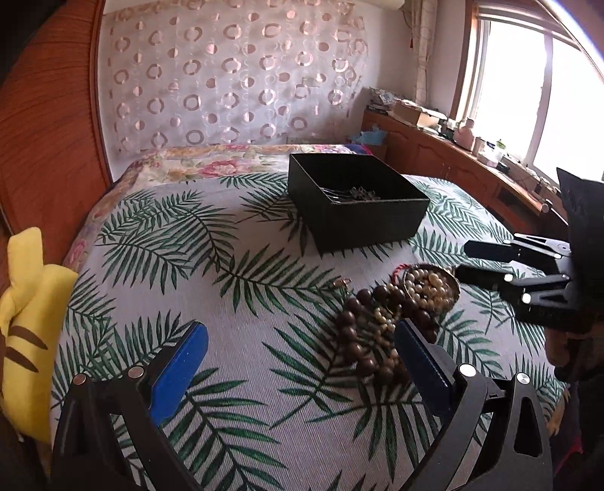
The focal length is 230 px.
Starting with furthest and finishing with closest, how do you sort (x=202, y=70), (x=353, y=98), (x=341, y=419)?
(x=353, y=98), (x=202, y=70), (x=341, y=419)

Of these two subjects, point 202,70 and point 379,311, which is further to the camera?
point 202,70

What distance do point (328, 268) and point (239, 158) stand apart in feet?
3.679

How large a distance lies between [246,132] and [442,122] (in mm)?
1671

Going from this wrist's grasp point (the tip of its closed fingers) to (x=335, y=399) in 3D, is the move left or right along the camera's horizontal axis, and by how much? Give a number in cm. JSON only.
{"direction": "right", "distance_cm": 2.2}

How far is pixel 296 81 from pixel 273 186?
1.865 meters

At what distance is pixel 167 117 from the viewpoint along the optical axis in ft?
4.702

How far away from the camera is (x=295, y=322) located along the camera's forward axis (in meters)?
0.169

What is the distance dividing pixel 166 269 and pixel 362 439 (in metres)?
0.211

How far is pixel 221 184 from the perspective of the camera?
1.028 ft

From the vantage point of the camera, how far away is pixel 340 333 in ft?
0.519

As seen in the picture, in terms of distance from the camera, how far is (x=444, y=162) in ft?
4.048

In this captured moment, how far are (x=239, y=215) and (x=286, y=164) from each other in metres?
0.954

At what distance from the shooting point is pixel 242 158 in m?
1.125

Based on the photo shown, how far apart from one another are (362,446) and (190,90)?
2.135 metres

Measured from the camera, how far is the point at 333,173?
0.297 meters

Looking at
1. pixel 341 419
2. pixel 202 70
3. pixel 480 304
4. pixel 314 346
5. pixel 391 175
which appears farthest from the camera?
pixel 202 70

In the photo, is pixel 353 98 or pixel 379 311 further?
pixel 353 98

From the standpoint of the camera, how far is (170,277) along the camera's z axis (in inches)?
7.28

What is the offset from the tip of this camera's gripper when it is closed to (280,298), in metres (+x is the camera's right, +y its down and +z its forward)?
(-0.017, -0.002, 0.053)

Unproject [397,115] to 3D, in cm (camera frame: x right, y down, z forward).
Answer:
(79.8, -118.4, 155.5)

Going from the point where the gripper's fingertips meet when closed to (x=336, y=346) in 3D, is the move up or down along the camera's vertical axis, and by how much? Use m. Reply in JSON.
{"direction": "down", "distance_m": 0.030}

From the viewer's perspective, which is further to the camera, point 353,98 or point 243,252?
point 353,98

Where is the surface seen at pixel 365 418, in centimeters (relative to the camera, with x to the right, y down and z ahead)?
(4.1, 10.3, 11.8)

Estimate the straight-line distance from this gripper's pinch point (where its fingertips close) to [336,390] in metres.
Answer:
0.058

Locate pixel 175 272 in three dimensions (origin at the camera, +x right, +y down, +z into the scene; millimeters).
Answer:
(-115, 14, 190)

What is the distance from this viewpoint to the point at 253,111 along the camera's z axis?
1.666 metres
